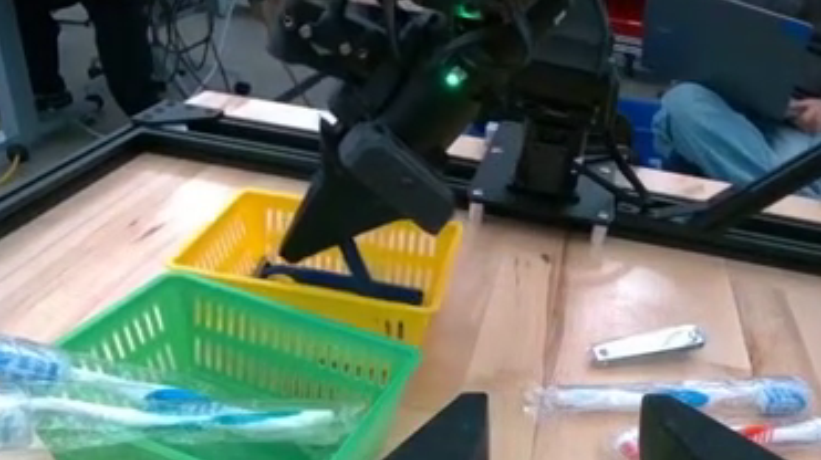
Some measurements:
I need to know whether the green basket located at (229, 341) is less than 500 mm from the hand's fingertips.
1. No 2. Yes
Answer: 2. Yes
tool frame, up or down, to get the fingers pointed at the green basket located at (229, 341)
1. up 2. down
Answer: 2. down
